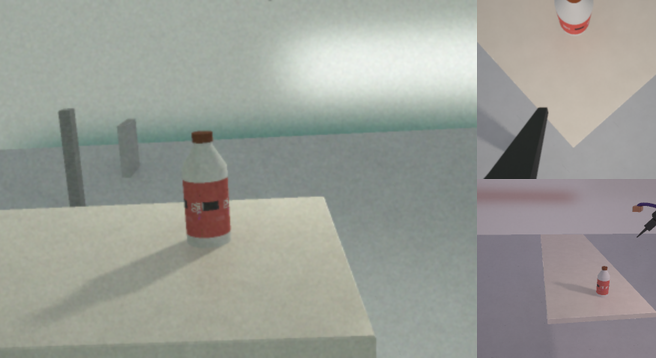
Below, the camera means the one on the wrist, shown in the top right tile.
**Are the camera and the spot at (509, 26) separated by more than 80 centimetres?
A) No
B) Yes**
A)

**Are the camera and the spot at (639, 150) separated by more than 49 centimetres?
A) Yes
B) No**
A)

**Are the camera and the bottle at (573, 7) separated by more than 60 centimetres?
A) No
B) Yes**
A)

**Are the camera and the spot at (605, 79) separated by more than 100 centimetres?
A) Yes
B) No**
B)

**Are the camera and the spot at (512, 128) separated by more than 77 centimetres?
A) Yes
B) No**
A)

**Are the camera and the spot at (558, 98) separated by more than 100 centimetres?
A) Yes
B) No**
B)

